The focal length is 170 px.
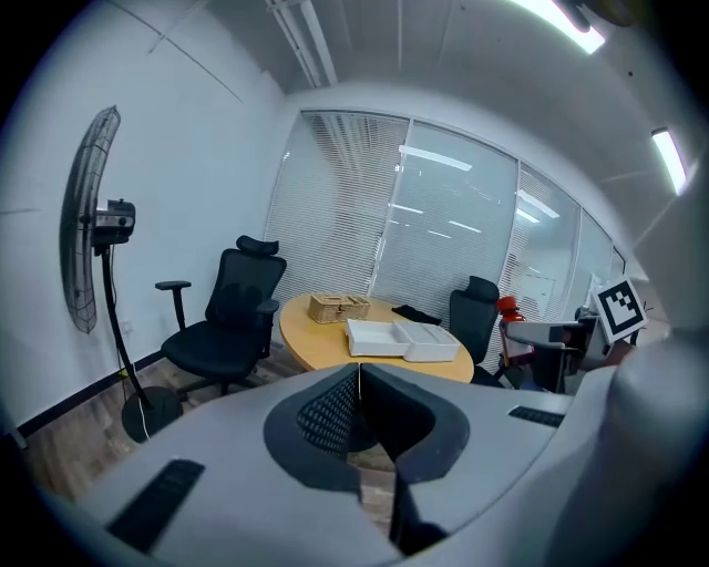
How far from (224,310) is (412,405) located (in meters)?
1.292

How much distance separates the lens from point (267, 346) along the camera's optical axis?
87.1cm

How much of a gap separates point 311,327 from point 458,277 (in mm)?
1183

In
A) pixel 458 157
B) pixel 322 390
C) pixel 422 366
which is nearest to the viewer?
pixel 322 390

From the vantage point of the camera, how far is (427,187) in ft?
3.800

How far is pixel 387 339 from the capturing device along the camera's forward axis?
67.3cm

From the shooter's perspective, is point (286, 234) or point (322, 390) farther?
point (286, 234)

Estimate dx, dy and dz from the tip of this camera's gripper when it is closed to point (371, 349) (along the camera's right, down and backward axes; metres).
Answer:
(0.046, 0.171, -0.425)

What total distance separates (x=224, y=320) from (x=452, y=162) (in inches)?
82.85

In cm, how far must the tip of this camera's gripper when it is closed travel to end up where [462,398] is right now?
6.6

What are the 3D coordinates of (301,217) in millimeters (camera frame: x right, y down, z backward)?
(-458, -556, -1335)

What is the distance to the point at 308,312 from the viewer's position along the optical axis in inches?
30.47

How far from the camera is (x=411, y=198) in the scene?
3.908ft

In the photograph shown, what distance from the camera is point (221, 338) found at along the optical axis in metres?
0.783

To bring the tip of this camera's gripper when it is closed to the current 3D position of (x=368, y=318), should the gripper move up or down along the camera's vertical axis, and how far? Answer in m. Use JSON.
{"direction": "down", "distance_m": 0.140}

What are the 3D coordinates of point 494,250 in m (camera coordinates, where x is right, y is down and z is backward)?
(1.161, -0.267, -1.149)

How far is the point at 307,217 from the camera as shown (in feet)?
4.358

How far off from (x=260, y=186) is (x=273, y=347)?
150.9cm

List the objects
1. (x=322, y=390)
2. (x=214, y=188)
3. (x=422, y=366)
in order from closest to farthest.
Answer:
(x=322, y=390) → (x=422, y=366) → (x=214, y=188)

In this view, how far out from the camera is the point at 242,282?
41.27 inches

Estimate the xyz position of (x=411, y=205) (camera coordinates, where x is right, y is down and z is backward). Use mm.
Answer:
(436, -604, -1199)

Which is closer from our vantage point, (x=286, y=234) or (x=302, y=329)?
(x=302, y=329)

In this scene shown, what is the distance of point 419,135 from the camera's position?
1086 mm

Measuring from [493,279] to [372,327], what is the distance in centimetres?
121.9

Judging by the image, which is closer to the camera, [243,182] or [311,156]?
[243,182]

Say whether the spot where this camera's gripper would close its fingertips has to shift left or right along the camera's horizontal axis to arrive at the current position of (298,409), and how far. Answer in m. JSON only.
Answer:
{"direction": "left", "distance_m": 0.031}

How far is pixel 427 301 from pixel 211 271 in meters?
1.737
